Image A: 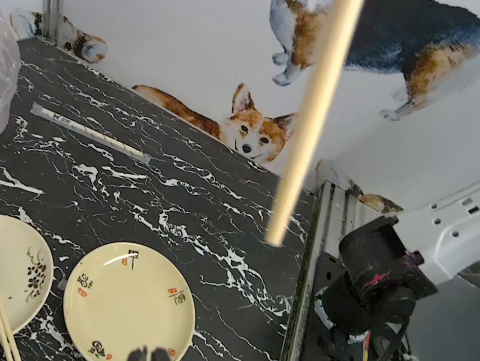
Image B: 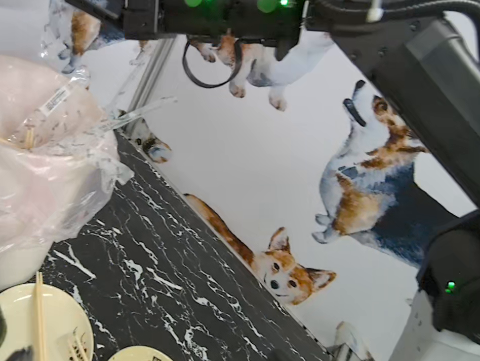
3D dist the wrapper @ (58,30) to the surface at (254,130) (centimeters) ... 46
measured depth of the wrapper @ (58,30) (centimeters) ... 58
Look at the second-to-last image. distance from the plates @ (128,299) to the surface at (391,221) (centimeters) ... 30
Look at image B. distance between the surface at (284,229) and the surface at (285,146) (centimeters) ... 17
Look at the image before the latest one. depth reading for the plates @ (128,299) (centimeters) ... 38
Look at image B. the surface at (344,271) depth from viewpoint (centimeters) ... 78
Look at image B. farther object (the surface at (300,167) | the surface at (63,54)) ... surface at (300,167)
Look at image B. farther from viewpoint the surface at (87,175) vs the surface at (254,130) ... surface at (254,130)
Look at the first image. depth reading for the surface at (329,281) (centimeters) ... 54
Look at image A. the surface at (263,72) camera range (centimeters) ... 69
